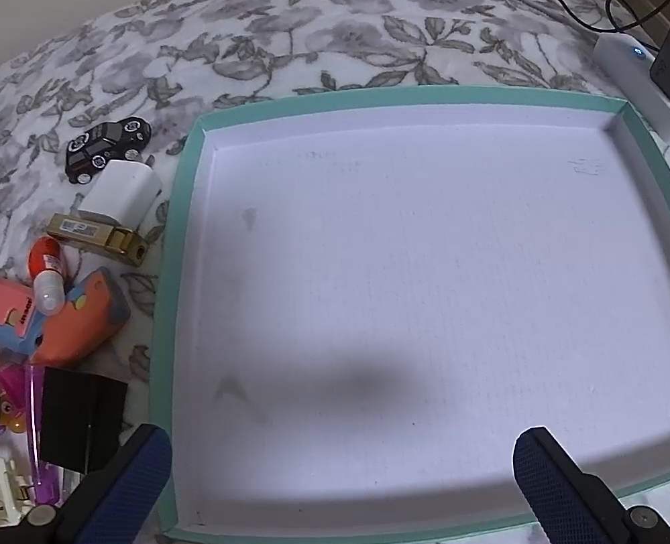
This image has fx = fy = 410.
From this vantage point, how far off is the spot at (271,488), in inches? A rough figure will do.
Somewhere near 6 inches.

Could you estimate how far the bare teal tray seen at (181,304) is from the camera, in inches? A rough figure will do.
8 inches, roughly.

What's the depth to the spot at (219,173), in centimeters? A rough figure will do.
Depth: 25 centimeters.

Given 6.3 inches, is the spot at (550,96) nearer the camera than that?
No

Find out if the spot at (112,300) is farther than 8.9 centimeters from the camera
Yes

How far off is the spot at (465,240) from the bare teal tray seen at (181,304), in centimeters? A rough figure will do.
My estimate is 15 centimeters.

